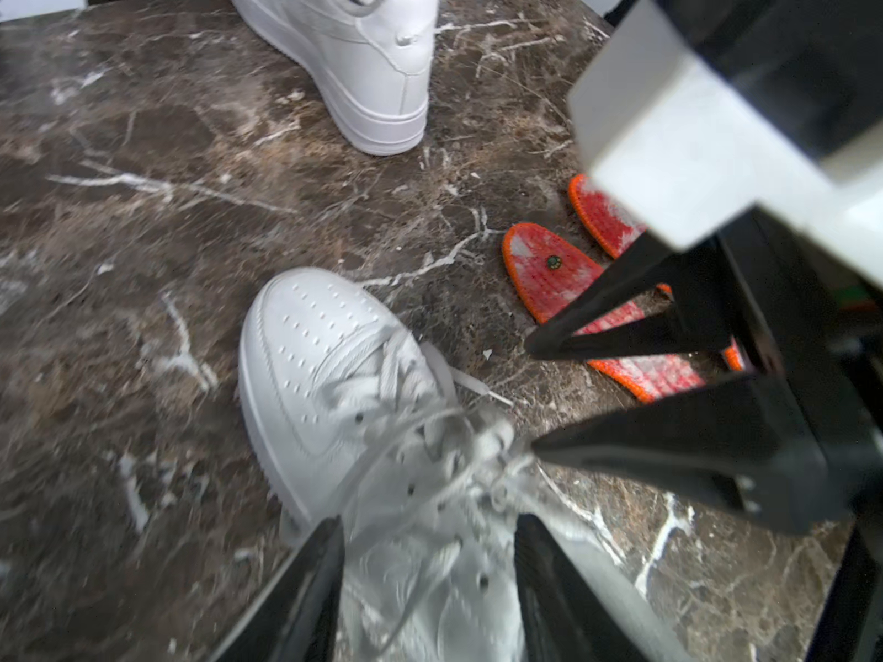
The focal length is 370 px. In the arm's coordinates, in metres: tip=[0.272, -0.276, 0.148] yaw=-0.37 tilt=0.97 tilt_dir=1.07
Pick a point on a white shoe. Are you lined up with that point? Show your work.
White shoe: at (365, 49)
Spot straight below the gripper: (398, 532)
Offset right in the image ~ -0.032 m
Offset up in the image ~ 0.278 m
Image right, in the arm's axes = (cos(yaw), sin(yaw)) = (cos(-0.37), sin(-0.37)) = (0.932, -0.362)
Image up, in the arm's axes = (-sin(yaw), cos(yaw)) = (0.362, 0.932)
Move = offset right * image right + offset up * image up = -0.032 * (0.932, -0.362) + 0.278 * (0.362, 0.932) = (0.071, 0.271) m
New position = tip + move = (0.272, -0.276) + (0.071, 0.271) = (0.343, -0.005) m
Length of the move = sqrt(0.071**2 + 0.271**2) = 0.280 m
Lined up (within 0.02 m)? 0.280 >= 0.02, so no
